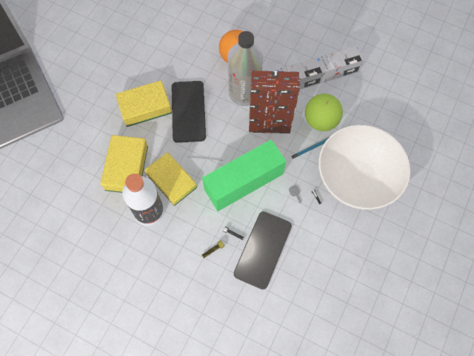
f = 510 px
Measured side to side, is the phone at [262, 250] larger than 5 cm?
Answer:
yes
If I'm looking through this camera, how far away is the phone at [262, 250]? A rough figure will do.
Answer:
100 cm
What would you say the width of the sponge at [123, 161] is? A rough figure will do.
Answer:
8 cm
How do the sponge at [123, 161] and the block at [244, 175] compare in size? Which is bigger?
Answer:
the block
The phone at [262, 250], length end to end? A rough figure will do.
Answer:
14 cm
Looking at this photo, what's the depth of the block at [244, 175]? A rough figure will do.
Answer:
99 cm
